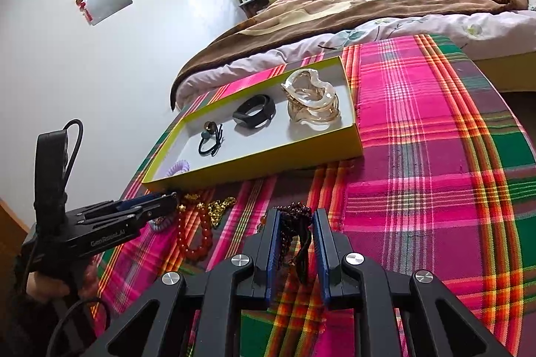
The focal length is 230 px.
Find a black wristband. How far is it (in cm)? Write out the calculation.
Location: (241, 114)
Opposite edges: (235, 120), (274, 102)
Apparent span = √((274 - 235)² + (120 - 102)²) = 43 px
Real span ≈ 5.5 cm
Distance = focal length × real span / apparent span = 230 × 5.5 / 43 = 29.4 cm
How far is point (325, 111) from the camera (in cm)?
21.0
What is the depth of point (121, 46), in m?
1.074
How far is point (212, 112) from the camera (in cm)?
34.7
